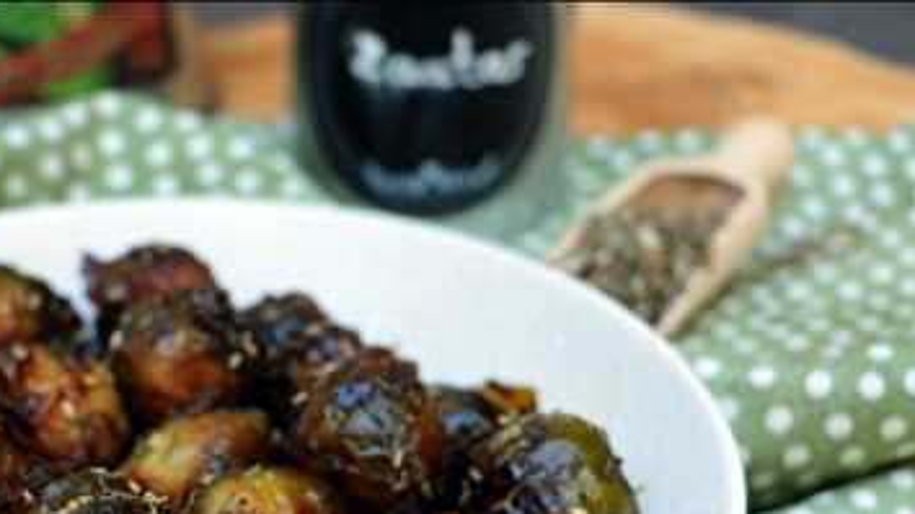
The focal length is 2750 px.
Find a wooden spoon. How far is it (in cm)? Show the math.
Position in the image: (696, 202)
Edge pixels: (585, 277), (792, 143)
Size in pixels = √((792 − 585)² + (277 − 143)²) = 247 px
Physical size ≈ 5.6 cm
Distance from the camera = focal length × physical size ÷ size in pixels = 2750 × 5.6 ÷ 247 = 62.3 cm
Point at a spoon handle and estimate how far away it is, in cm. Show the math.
Position in the image: (756, 151)
Edge pixels: (709, 153), (792, 153)
Size in pixels = 792 − 709 = 83 px
Physical size ≈ 1.9 cm
Distance from the camera = focal length × physical size ÷ size in pixels = 2750 × 1.9 ÷ 83 = 63.0 cm
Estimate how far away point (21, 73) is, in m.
0.67
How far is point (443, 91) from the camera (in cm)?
63.8
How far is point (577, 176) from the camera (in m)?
0.68
